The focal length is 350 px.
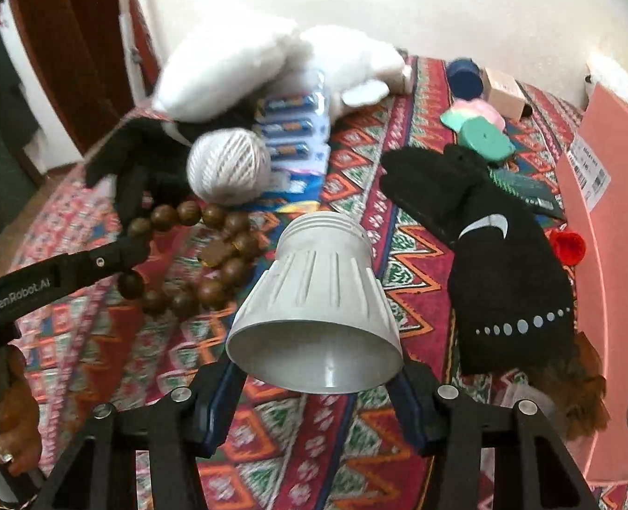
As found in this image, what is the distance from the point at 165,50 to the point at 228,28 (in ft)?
2.22

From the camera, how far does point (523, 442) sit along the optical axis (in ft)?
0.16

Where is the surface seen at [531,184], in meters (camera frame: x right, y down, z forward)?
(0.181, -0.062, 0.224)

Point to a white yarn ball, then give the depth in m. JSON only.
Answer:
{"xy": [228, 166], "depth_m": 0.200}

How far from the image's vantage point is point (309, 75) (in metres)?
0.25

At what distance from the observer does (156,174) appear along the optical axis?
0.21m

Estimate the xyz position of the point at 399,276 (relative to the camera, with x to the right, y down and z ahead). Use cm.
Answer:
(5.1, 1.2, 19.0)

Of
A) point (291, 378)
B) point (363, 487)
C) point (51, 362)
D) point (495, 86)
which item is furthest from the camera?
point (495, 86)

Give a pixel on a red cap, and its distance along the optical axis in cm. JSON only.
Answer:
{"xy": [567, 245], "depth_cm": 17.7}

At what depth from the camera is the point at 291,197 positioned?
0.778ft

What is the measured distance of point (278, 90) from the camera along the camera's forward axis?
259 mm

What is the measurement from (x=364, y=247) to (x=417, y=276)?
9.9 centimetres

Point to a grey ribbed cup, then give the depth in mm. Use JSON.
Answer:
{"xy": [321, 304], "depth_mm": 69}

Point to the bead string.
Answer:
[209,252]

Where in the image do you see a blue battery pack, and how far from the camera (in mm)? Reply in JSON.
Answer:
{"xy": [293, 132], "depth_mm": 253}

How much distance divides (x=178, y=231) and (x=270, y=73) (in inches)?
5.74

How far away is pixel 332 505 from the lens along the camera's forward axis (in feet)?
0.40

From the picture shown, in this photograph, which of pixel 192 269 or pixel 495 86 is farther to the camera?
pixel 495 86

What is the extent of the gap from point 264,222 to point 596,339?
233 millimetres

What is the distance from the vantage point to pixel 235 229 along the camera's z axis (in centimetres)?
20.0

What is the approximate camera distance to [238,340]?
8.2 cm

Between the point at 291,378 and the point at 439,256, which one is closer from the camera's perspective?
the point at 291,378
